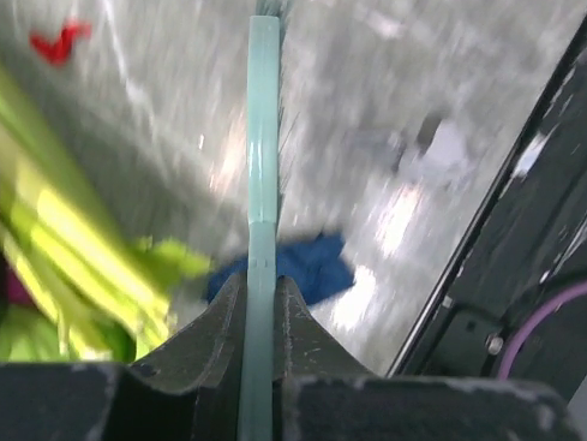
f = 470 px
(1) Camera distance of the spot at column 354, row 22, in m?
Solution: 0.321 metres.
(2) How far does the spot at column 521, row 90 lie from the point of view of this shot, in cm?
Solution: 32.3 centimetres.
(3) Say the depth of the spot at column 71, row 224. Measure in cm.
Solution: 25.5 centimetres.
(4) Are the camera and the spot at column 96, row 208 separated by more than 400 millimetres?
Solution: No.
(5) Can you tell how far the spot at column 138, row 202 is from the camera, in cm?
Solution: 35.8 centimetres.
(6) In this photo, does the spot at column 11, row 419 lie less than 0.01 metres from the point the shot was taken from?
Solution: No.
